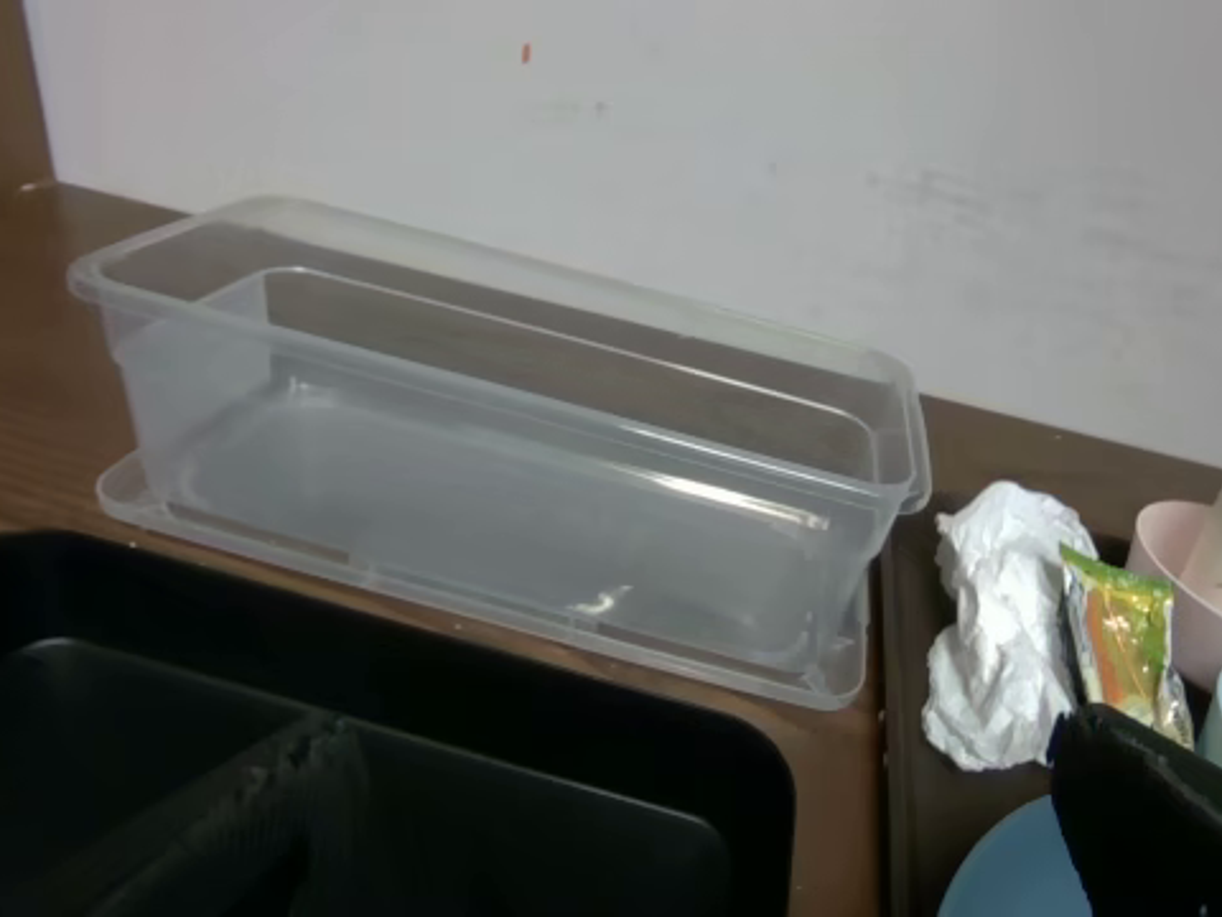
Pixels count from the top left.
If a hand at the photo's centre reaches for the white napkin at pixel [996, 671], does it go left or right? right
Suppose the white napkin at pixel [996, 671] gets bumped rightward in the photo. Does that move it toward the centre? no
